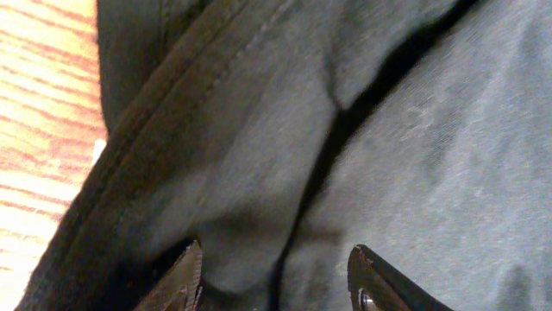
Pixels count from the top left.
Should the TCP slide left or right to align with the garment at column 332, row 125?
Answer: right
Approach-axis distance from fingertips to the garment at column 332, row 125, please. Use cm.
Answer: 3.6
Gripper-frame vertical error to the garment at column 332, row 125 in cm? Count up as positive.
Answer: +3.4
